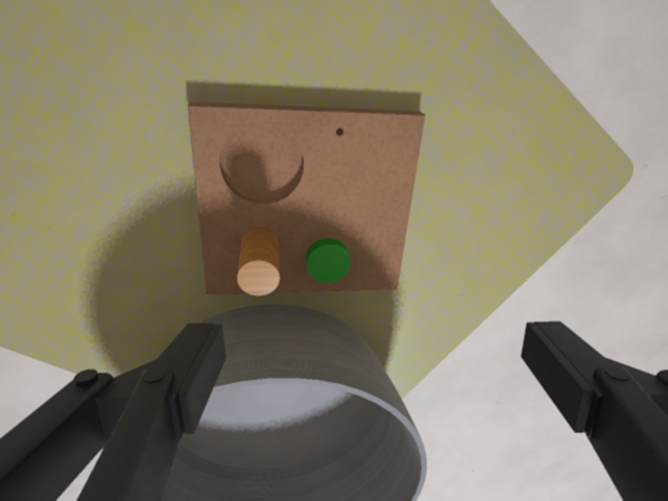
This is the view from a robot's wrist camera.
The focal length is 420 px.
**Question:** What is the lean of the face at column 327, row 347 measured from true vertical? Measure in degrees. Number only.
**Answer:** 8

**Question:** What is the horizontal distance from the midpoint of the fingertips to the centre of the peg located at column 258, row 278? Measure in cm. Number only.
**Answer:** 4.8

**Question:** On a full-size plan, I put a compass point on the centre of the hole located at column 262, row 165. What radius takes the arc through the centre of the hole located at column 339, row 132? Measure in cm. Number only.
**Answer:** 4.4

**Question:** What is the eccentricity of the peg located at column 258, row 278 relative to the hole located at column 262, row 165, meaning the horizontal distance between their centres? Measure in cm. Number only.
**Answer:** 4.6

